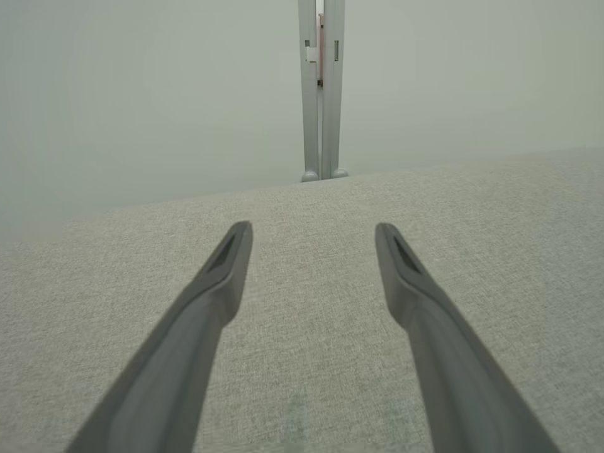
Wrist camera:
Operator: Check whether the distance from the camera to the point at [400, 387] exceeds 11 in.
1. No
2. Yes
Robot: 1
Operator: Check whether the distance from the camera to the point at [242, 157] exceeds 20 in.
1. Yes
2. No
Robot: 1
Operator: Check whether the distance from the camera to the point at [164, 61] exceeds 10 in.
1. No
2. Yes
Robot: 2
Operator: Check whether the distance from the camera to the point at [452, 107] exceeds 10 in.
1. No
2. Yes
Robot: 2
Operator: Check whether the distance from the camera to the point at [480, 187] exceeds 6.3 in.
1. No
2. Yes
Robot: 2
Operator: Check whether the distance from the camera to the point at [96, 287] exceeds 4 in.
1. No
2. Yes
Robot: 2
